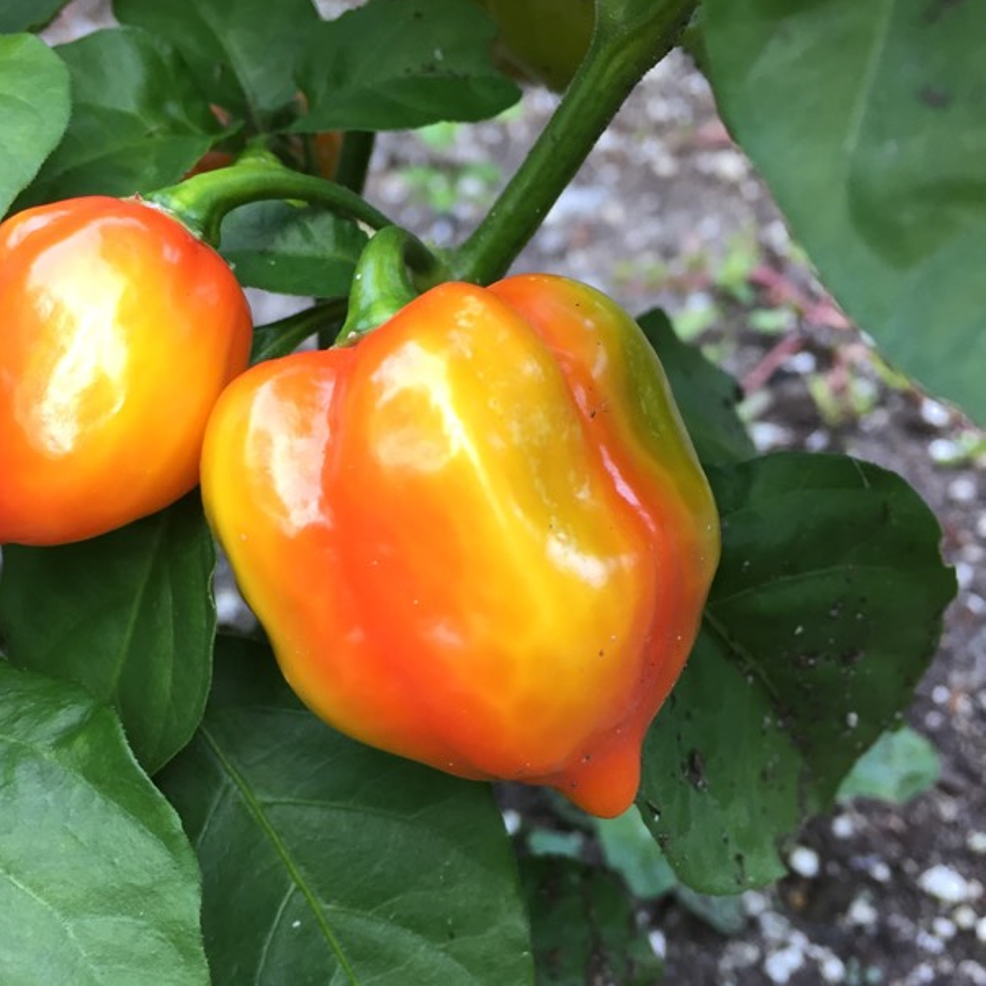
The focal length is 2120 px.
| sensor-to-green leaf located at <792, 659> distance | 24.2cm. |
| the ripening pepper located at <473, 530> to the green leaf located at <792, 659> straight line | 7.8cm. |
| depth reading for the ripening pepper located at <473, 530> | 17.8cm. |
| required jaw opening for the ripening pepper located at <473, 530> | 4.1cm. |
